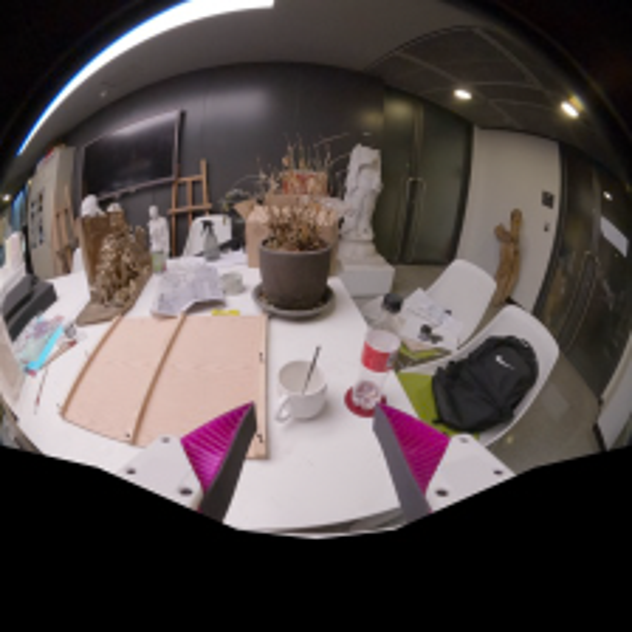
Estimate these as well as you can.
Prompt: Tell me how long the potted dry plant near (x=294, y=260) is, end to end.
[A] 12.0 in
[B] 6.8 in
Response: A

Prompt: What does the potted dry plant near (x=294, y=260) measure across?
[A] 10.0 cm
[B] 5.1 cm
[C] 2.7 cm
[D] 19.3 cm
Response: D

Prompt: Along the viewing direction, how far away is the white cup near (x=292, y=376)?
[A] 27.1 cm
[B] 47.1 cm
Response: B

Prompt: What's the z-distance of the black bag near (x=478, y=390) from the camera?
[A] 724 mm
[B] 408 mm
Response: A

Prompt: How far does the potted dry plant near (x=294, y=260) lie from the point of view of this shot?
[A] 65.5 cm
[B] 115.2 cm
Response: A

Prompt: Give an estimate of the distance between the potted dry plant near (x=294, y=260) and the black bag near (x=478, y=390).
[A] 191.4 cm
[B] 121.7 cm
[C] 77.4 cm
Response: C

